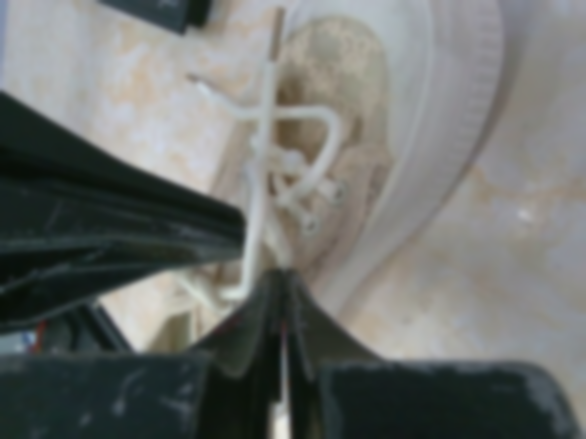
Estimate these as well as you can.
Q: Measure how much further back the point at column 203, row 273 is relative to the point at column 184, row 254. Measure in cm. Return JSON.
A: {"result_cm": 4.4}
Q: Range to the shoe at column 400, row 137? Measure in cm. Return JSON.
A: {"result_cm": 13.2}
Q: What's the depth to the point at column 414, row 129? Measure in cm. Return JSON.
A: {"result_cm": 13.0}
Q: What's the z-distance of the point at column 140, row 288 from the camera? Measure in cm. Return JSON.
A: {"result_cm": 33.5}
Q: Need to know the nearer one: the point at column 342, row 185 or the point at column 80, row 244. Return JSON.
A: {"result": "point at column 80, row 244"}
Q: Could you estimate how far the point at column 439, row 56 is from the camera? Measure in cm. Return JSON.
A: {"result_cm": 12.4}
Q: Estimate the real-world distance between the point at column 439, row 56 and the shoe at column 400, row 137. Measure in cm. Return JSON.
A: {"result_cm": 2.7}
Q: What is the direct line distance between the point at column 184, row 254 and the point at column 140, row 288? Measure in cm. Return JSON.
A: {"result_cm": 24.0}
